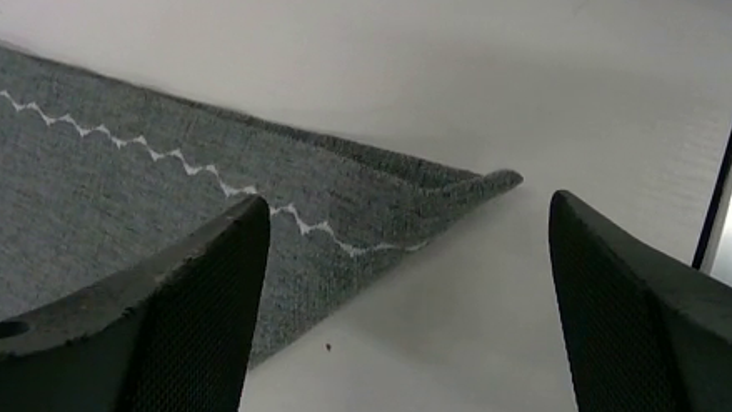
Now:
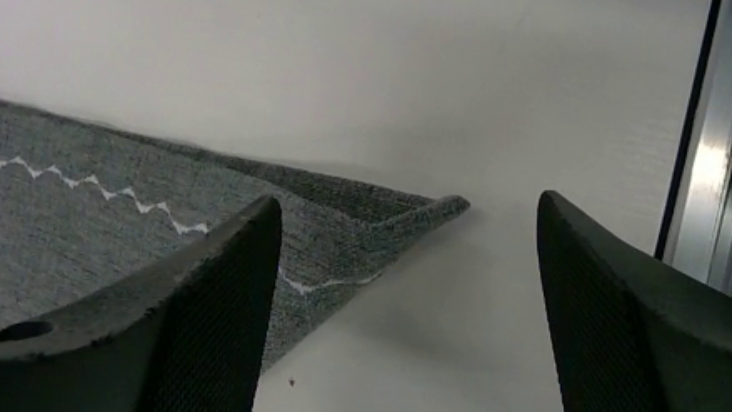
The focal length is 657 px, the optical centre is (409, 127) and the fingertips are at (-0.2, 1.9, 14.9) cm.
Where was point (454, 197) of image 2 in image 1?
[507, 171]
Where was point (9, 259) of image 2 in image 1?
[51, 214]
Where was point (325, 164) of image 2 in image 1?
[374, 136]
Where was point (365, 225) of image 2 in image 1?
[422, 191]
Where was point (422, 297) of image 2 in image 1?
[457, 278]
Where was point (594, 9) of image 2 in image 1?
[650, 3]
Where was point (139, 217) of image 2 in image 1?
[186, 178]
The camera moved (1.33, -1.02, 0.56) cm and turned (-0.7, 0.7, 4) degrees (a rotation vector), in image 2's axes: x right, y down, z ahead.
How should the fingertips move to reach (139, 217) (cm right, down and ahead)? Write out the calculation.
In image 1: (186, 178)
Lens distortion: small
With the camera's turn undone = (186, 178) rotated by (0.7, -0.7, -4) degrees = (181, 186)
Parallax in x = 181 - 139 = 42 px
Pixels from centre = 181 - 409 = -228 px
Depth = (focal length * move right - pixels from centre * move ahead) / parallax = (657 * 1.33 - (-228) * 0.56) / 42 = (873.81 - (-127.68)) / 42 = 1001.49 / 42 = 23.8 cm
Right of the camera = (x - centre x) * depth / focal length = (139 - 409) * 23.8 / 657 = -9.8 cm
Down from the camera = (y - centre y) * depth / focal length = (217 - 127) * 23.8 / 657 = 3.3 cm
From the fingertips = (right, down, depth) - fingertips = (-9.8, 3.3, 23.8) - (-0.2, 1.9, 14.9) = (-9.6, 1.4, 8.9) cm
If I closed now, would that point be between the fingertips? no
